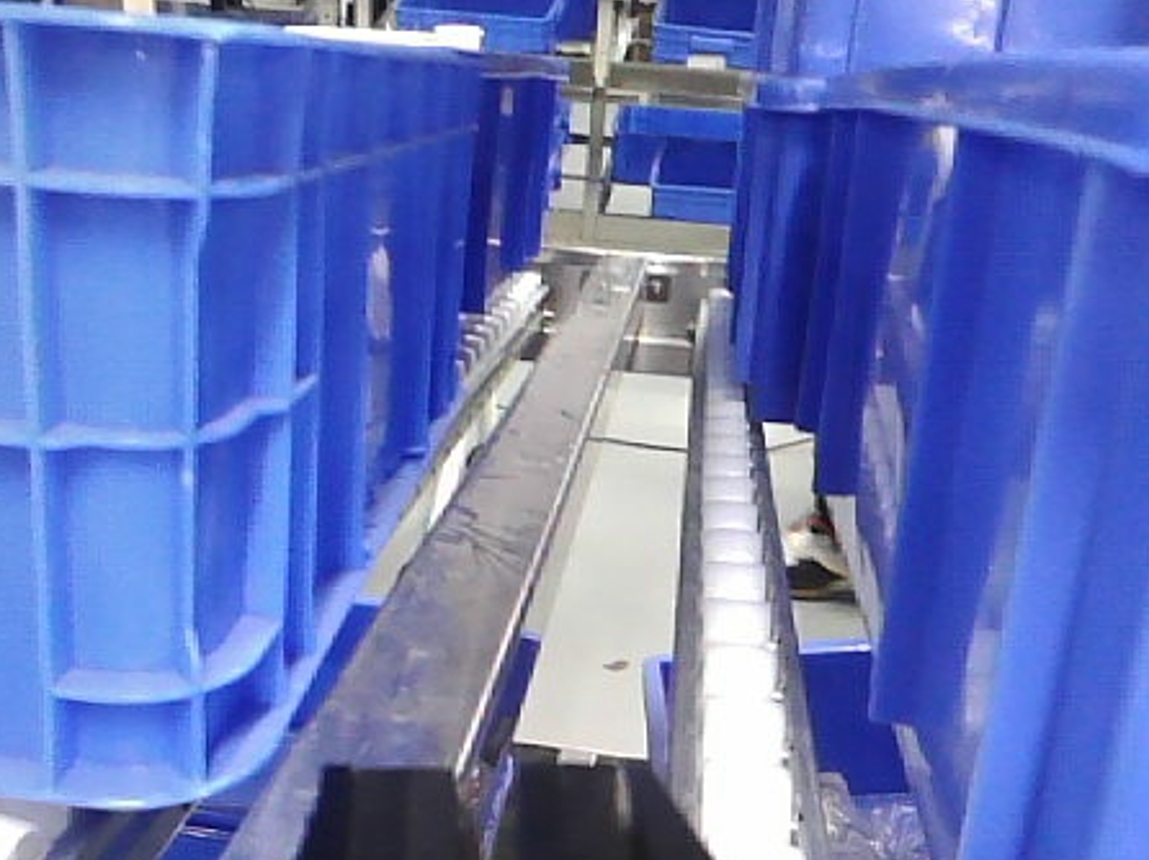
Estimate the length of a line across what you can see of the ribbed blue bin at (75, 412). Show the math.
Physical size ~ 15.7 cm
Edges: (44, 800), (107, 15)
Apparent size = sqrt((107 - 44)**2 + (800 - 15)**2) = 788 px
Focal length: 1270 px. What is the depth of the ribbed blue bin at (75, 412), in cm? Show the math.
Distance = focal length * physical size / apparent size = 1270 * 15.7 / 788 = 25.3 cm
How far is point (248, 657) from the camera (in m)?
0.282
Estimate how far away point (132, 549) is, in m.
0.258
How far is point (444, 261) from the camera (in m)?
0.541
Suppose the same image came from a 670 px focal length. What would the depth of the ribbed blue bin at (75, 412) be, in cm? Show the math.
Distance = focal length * physical size / apparent size = 670 * 15.7 / 788 = 13.3 cm
